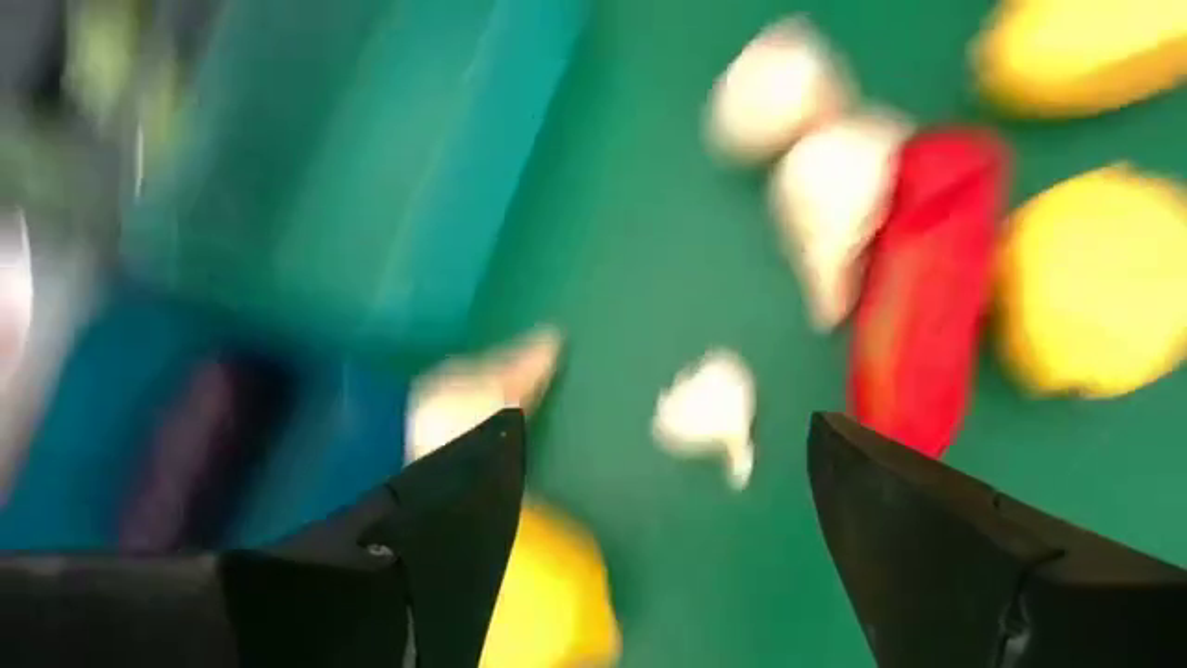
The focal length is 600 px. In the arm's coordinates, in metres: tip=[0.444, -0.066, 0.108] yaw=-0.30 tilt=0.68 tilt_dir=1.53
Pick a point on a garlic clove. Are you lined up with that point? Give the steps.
Garlic clove: at (707, 412)
Going straight down, the gripper lands at: (694, 487)
Gap right in the picture ≈ 0.008 m
Gap up in the picture ≈ 0.022 m
Picture right, in the arm's axes = (cos(yaw), sin(yaw)) = (cos(-0.30), sin(-0.30)) = (0.955, -0.296)
Picture up, in the arm's axes = (-sin(yaw), cos(yaw)) = (0.296, 0.955)
Move = gap right × picture right + gap up × picture up = 0.008 × (0.955, -0.296) + 0.022 × (0.296, 0.955) = (0.014, 0.019) m
Target = tip + move = (0.444, -0.066) + (0.014, 0.019) = (0.458, -0.047) m
Length of the move = √(0.014² + 0.019²) = 0.024 m
Lined up (within 0.02 m)? 0.024 ≥ 0.02, so no
